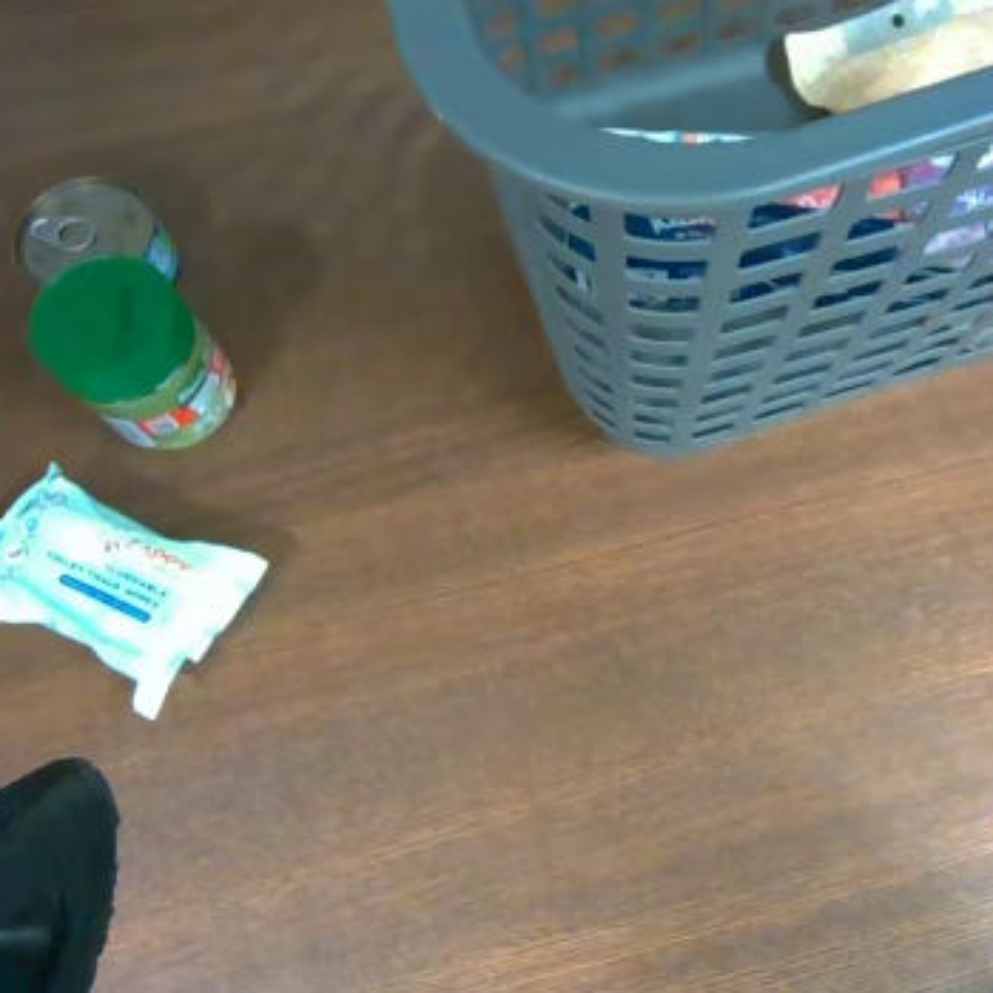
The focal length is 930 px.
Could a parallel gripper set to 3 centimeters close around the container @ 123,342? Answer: no
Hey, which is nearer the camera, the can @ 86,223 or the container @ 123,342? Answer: the container
